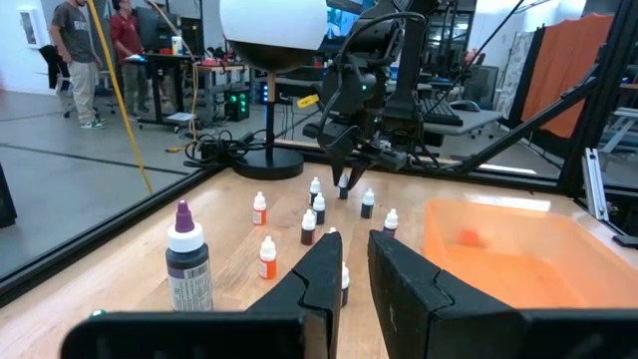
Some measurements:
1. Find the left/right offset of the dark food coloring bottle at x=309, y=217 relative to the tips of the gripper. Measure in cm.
Approximately 2.7 cm left.
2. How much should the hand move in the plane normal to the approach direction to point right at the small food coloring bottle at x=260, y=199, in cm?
The sideways and vertical offset from the gripper's axis to the small food coloring bottle at x=260, y=199 is 10.0 cm left and 12.8 cm down.
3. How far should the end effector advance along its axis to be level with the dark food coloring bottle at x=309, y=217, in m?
I'd say 0.287 m.
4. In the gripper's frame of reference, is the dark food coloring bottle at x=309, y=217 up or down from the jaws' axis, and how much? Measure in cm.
In the end effector's frame, the vertical correction needed to align with the dark food coloring bottle at x=309, y=217 is 13.2 cm down.
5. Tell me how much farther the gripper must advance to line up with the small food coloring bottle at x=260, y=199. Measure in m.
Roughly 0.336 m.
